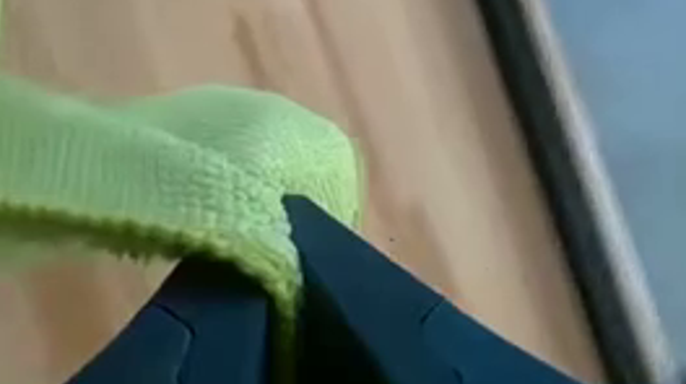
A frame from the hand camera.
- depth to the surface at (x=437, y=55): 47.4 centimeters.
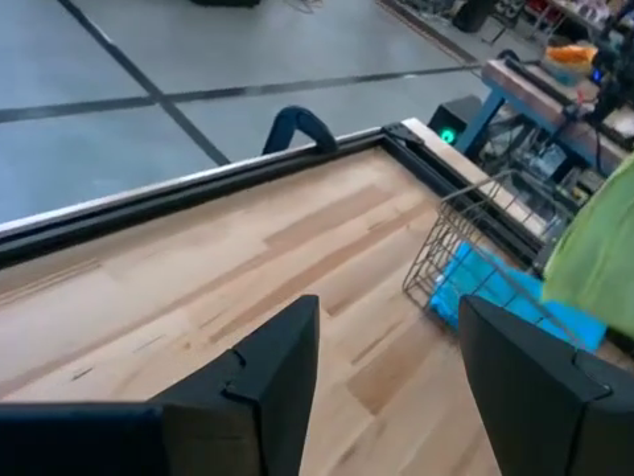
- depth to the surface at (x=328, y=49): 316.9 centimeters.
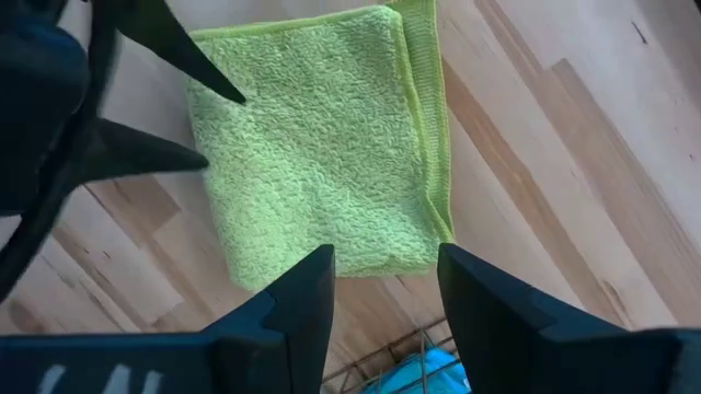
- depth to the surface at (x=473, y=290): 8.0 centimeters.
